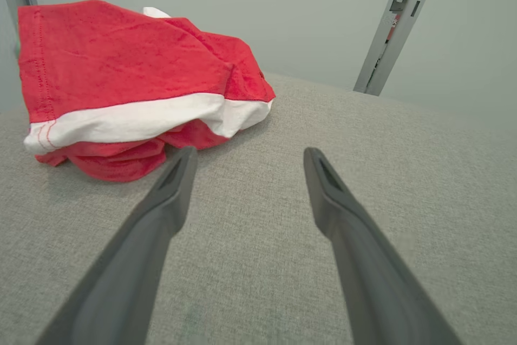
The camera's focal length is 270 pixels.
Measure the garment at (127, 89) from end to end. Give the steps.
True span ≈ 21.4 cm
Edge pixels: (23, 96), (266, 80)
Span in the image = √((266 − 23)² + (96 − 80)²) = 244 px
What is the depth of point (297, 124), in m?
0.316
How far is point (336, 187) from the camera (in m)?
0.085
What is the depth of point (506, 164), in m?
0.312
